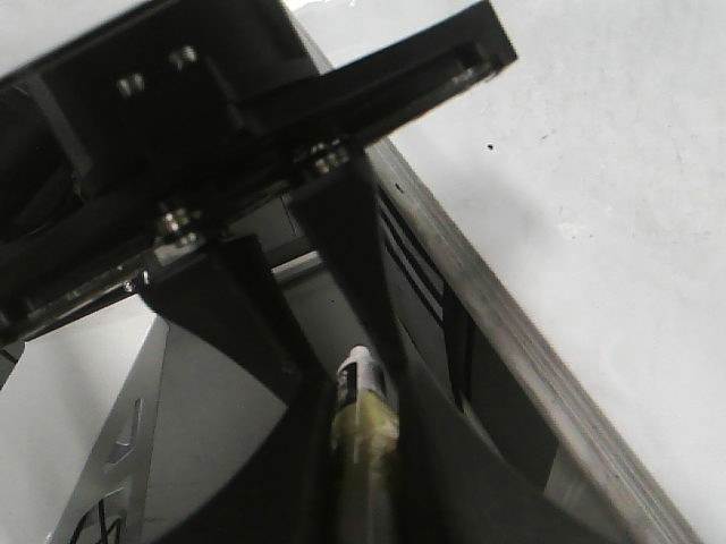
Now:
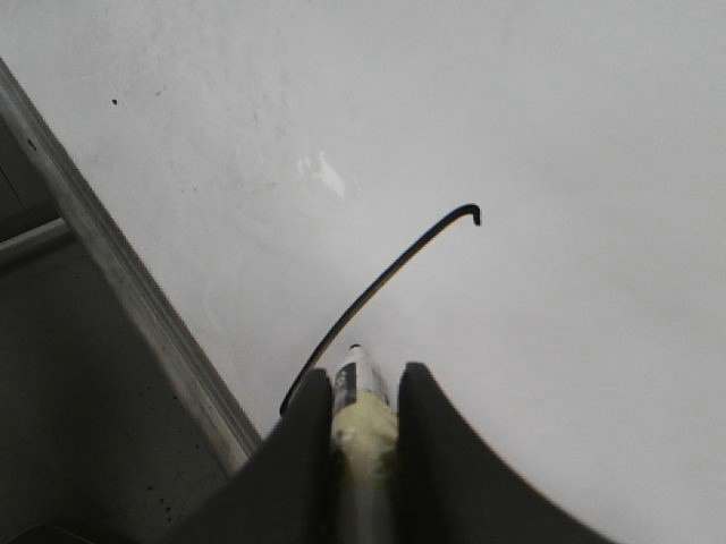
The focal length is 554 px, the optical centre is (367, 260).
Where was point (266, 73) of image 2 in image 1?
[694, 110]
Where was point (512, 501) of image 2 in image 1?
on the gripper
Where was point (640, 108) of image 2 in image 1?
out of view
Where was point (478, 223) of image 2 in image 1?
out of view
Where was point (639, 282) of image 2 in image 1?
out of view
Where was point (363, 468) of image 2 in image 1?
moved
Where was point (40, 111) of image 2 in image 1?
[406, 157]
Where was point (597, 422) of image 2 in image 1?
out of view
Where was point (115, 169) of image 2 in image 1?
[488, 212]
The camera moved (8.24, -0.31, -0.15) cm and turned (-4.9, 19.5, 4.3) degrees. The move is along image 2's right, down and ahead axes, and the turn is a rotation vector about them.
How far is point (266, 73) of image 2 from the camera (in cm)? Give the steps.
Same point in image 1: (694, 110)
Lens distortion: small
Corrected for the turn = (694, 110) rotated by (4.9, -19.5, -4.3) degrees = (468, 64)
Parallax in x = 468 - 266 = 202 px
Pixels from centre = 468 - 367 = 101 px
Depth = (focal length · move right - pixels from centre · move ahead) / parallax = (554 · 8.24 - 101 · (-0.15)) / 202 = (4564.96 - (-15.15)) / 202 = 4580.11 / 202 = 22.7 cm
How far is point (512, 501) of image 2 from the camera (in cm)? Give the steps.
Same point in image 1: it moves with the camera, so can't triangulate
Estimated depth ≈ 6.7 cm
